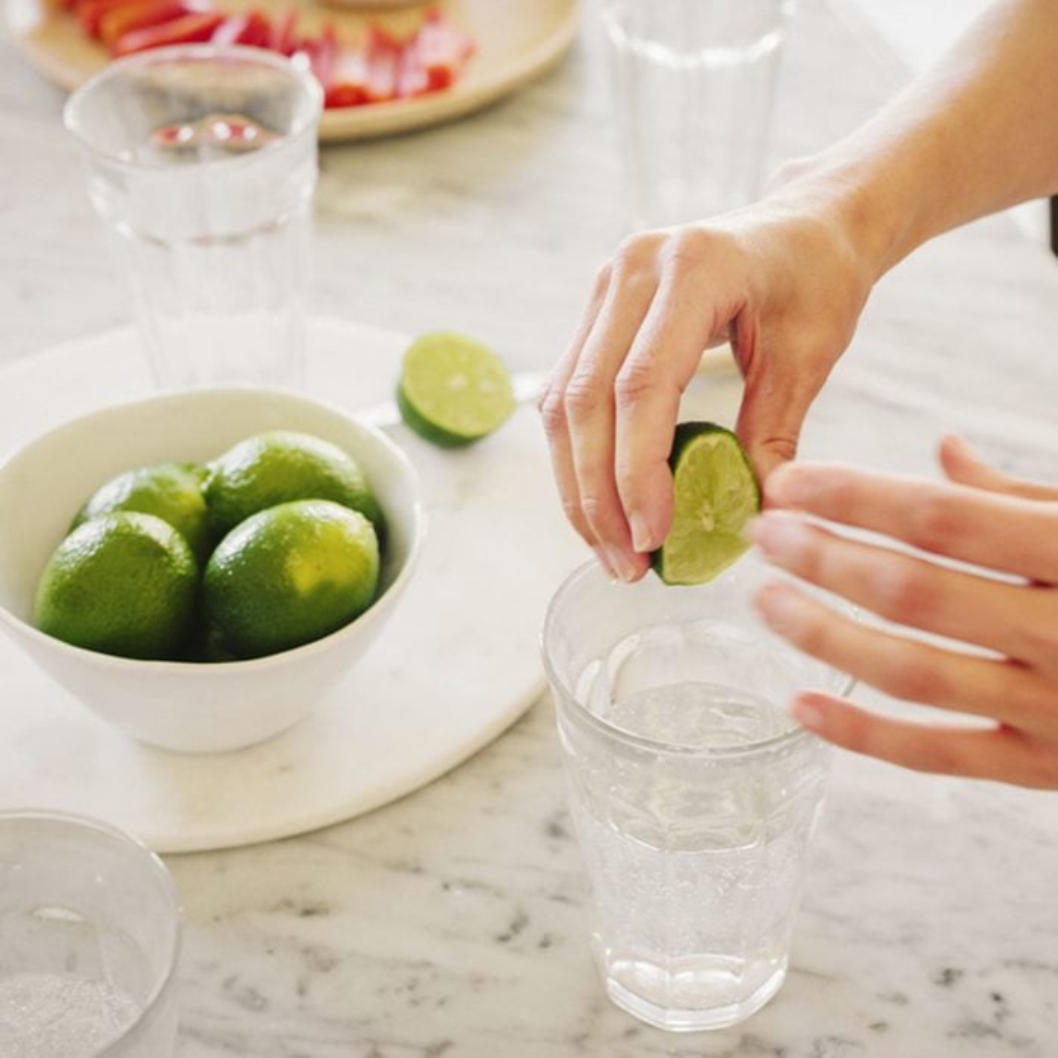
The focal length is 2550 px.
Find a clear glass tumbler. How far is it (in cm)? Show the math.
Location: (683, 786)
Opposite edges: (661, 582), (711, 1027)
Apparent size = sqrt((711 - 661)^2 + (1027 - 582)^2) = 448 px
Real size ≈ 12.5 cm
Distance = focal length * real size / apparent size = 2550 * 12.5 / 448 = 71.1 cm
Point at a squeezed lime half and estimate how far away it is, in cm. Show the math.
Location: (706, 504)
Opposite edges: (692, 584), (718, 426)
Apparent size = sqrt((718 - 692)^2 + (584 - 426)^2) = 160 px
Real size ≈ 4.5 cm
Distance = focal length * real size / apparent size = 2550 * 4.5 / 160 = 71.7 cm
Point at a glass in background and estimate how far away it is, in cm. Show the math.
Location: (207, 206)
Opposite edges: (180, 49), (238, 381)
Apparent size = sqrt((238 - 180)^2 + (381 - 49)^2) = 337 px
Real size ≈ 13.0 cm
Distance = focal length * real size / apparent size = 2550 * 13.0 / 337 = 98.4 cm
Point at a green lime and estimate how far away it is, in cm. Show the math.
Location: (284, 478)
Opposite edges: (206, 481), (365, 476)
Apparent size = sqrt((365 - 206)^2 + (481 - 476)^2) = 159 px
Real size ≈ 5.0 cm
Distance = focal length * real size / apparent size = 2550 * 5.0 / 159 = 80.2 cm
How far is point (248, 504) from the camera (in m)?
0.791
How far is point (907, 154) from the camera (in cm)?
81.7
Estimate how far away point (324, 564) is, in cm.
75.5
